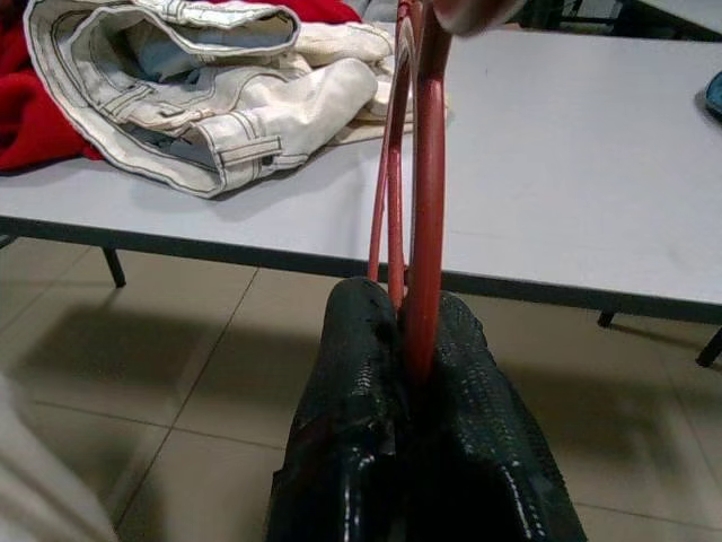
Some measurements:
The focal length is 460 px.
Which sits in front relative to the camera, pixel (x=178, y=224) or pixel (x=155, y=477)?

pixel (x=178, y=224)

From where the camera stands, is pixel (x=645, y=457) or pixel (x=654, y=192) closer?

pixel (x=654, y=192)

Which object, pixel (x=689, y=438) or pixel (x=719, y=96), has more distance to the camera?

pixel (x=689, y=438)

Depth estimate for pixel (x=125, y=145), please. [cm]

33.4 cm

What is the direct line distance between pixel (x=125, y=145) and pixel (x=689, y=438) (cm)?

113.7 cm

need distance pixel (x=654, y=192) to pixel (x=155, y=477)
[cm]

93.2 cm

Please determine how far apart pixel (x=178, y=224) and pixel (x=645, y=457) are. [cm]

100.8 cm

